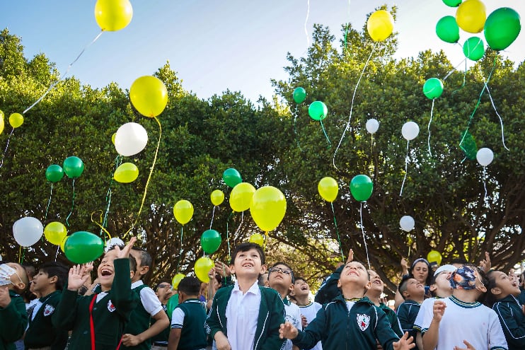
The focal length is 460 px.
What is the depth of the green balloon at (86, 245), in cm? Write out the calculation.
Endpoints: (63, 247), (103, 247)
True size ≈ 32.2 cm
Apparent size = 103 − 63 = 40 px
Depth = focal length × true size ÷ apparent size = 460 × 32.2 ÷ 40 = 370.3 cm
